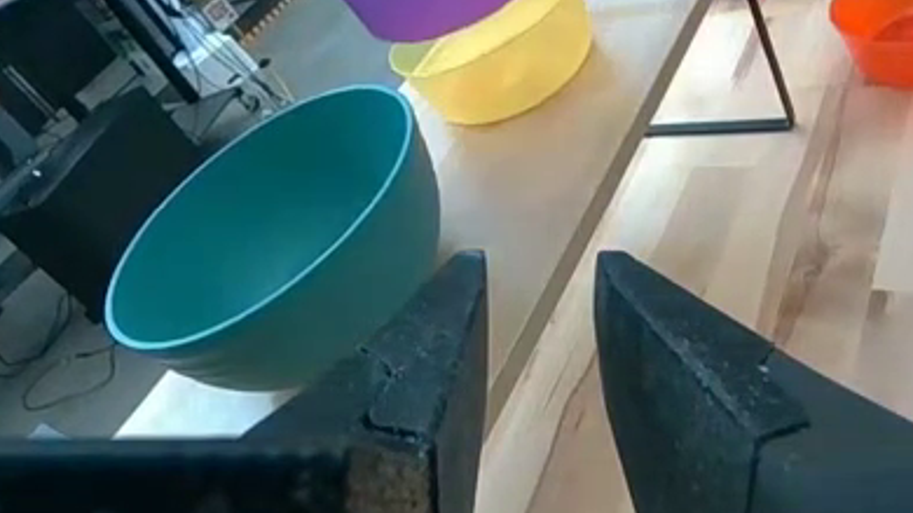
Q: Answer right or left: where is the yellow bowl at column 499, row 64 relative to the teal bowl at column 282, row 256 in the photo?
A: right
Q: The yellow bowl at column 499, row 64 won't move. To reach it, does the teal bowl at column 282, row 256 go up or down in the image?
A: up
